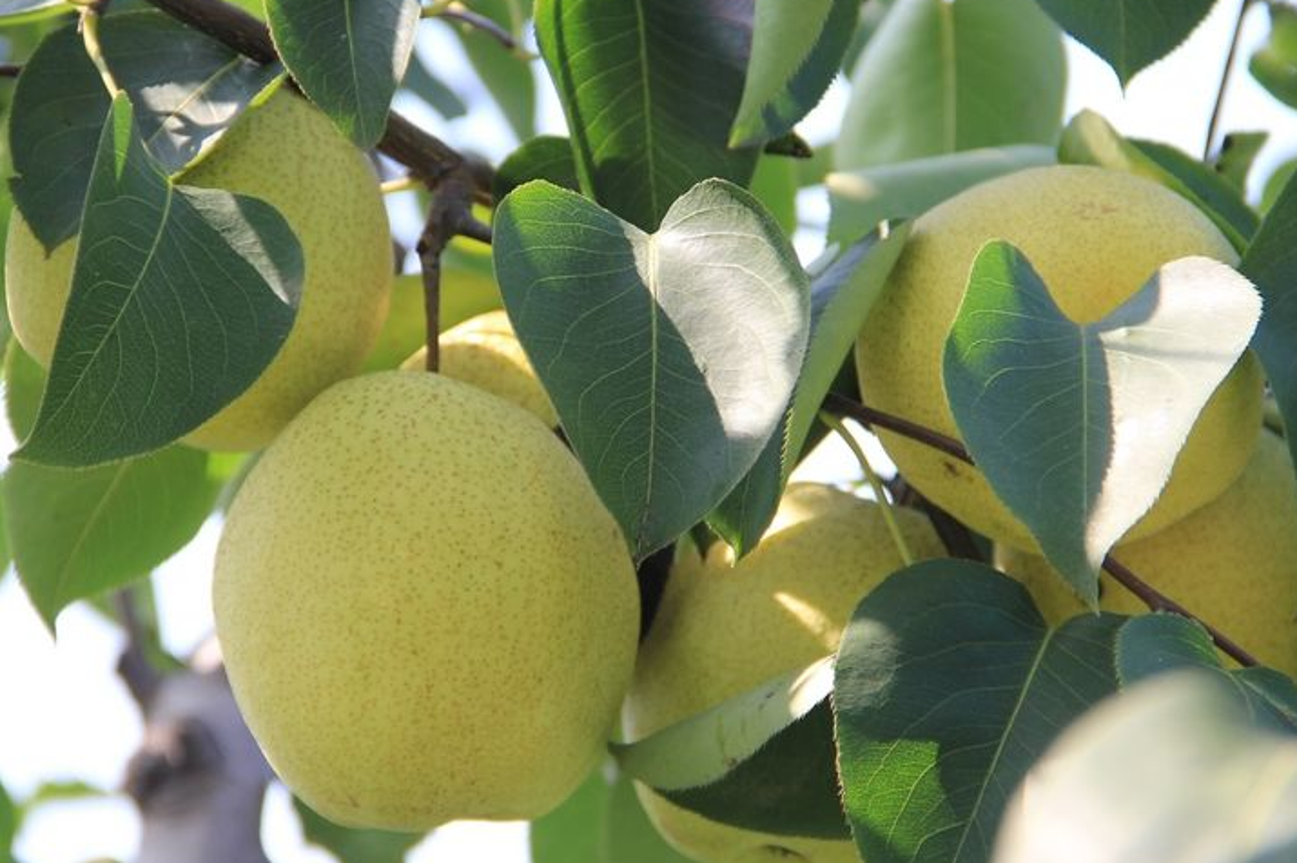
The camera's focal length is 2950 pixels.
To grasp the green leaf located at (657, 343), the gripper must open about 63mm.
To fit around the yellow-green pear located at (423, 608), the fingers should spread 84mm.
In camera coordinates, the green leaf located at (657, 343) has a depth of 556mm.
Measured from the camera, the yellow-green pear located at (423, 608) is 590mm away.
